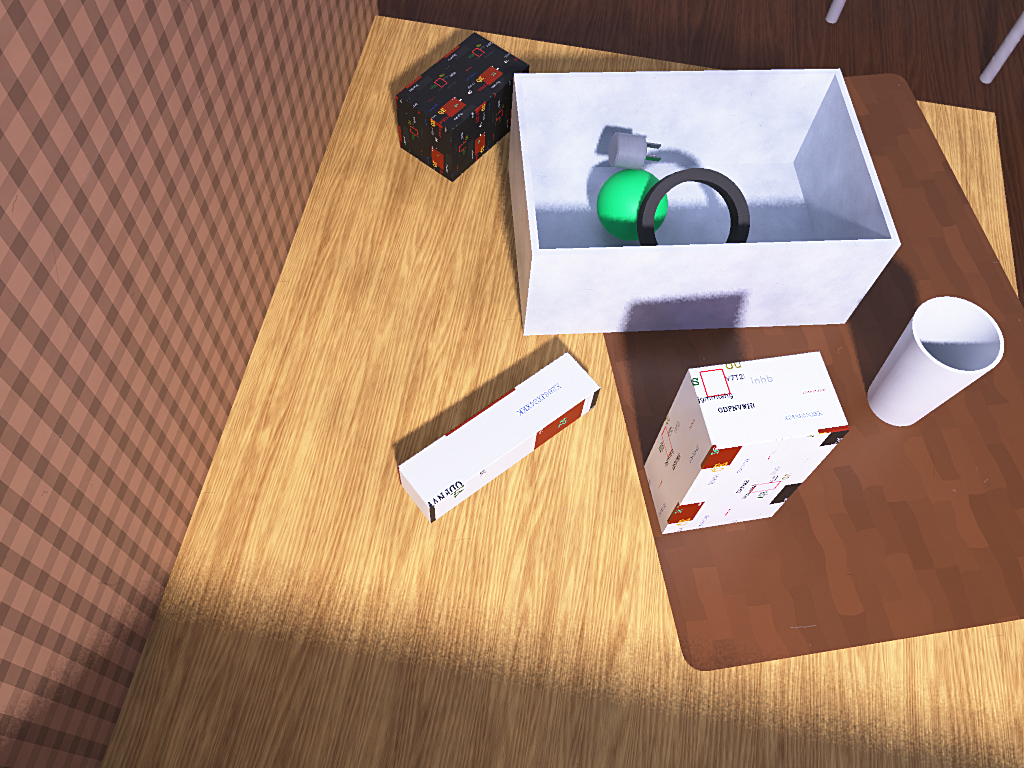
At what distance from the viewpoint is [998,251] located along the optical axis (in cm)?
86.4

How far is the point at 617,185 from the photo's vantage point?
797mm

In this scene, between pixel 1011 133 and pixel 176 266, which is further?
pixel 1011 133

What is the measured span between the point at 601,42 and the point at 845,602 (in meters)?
1.656

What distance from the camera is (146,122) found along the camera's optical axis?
520mm

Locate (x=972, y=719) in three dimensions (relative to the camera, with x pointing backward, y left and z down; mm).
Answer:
(-652, -343, 250)

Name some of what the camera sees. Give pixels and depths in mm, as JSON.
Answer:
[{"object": "box", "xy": [742, 440], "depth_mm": 564}, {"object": "plug", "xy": [630, 151], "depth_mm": 784}]

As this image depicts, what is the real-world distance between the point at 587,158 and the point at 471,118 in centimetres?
12.6

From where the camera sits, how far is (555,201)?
863 millimetres

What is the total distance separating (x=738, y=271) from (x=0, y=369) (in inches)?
21.15

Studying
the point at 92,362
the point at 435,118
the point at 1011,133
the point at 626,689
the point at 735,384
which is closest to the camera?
the point at 92,362

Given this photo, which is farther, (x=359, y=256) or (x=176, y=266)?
(x=359, y=256)

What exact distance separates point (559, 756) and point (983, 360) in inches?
17.63

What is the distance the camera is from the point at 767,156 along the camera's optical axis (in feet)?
2.924

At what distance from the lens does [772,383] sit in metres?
0.585

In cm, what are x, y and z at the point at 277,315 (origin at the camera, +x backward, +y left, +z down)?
(-79.1, 21.2, -6.2)

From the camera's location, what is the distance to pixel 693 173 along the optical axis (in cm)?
76.5

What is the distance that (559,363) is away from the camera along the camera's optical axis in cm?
73.8
